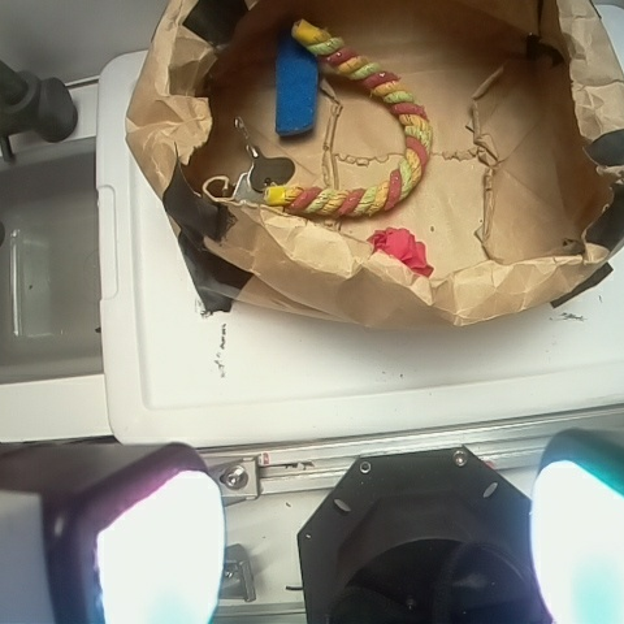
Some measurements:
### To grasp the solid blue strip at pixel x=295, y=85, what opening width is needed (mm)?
~29 mm

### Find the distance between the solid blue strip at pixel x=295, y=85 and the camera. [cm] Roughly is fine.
~29 cm

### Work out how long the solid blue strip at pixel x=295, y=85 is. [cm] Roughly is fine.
~6 cm

